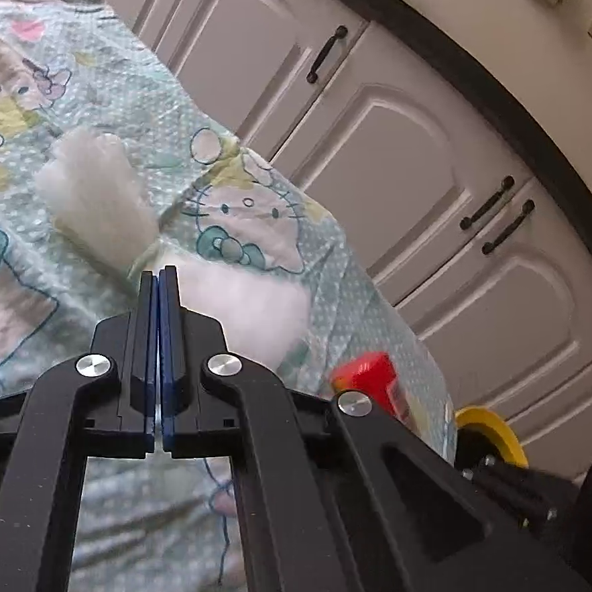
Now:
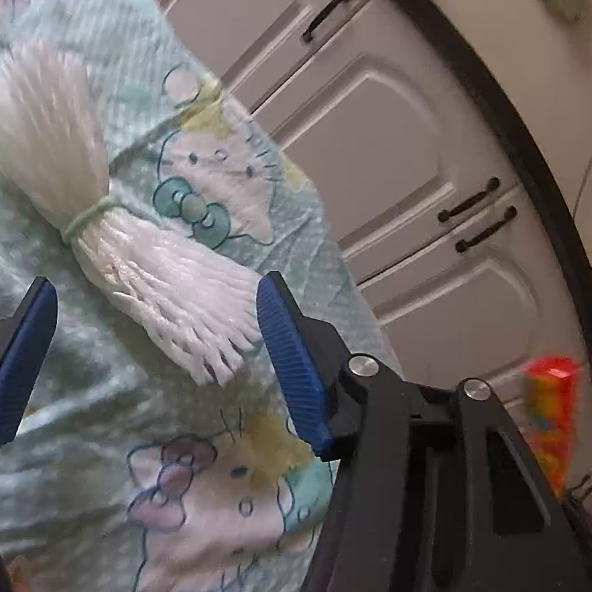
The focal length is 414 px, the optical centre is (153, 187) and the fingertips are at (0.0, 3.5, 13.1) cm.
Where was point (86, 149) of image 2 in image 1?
[136, 211]
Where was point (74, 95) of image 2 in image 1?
[119, 168]
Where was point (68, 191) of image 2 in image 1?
[126, 247]
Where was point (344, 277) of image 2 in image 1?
[372, 292]
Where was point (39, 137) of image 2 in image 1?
[96, 206]
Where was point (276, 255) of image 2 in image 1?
[308, 280]
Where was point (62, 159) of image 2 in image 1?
[117, 222]
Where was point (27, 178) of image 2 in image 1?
[92, 240]
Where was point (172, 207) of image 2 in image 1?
[213, 252]
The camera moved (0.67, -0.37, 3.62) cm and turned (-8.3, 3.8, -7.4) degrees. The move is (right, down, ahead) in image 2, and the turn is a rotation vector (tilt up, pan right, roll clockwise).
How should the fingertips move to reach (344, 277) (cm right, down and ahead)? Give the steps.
Match in image 1: (372, 292)
Lens distortion: too large to triangulate
Estimated depth ≈ 24.7 cm
Right of the camera ≈ 12.6 cm
Down from the camera ≈ 6.0 cm
Offset = (right, down, depth) - fingertips = (12.6, 6.0, 24.7) - (0.0, 3.5, 13.1) = (12.6, 2.5, 11.6) cm
Would the fingertips close on that exact spot? no
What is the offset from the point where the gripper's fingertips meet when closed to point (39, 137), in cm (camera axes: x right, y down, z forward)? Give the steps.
Match in image 1: (96, 206)
Lens distortion: too large to triangulate
Estimated depth ≈ 14.9 cm
Right of the camera = (x - centre x) · depth / focal length = (39 - 153) · 14.9 / 414 = -4.1 cm
Down from the camera = (y - centre y) · depth / focal length = (137 - 187) · 14.9 / 414 = -1.8 cm
Offset = (right, down, depth) - fingertips = (-4.1, -1.8, 14.9) - (0.0, 3.5, 13.1) = (-4.1, -5.3, 1.8) cm
Would the fingertips close on that exact spot? no
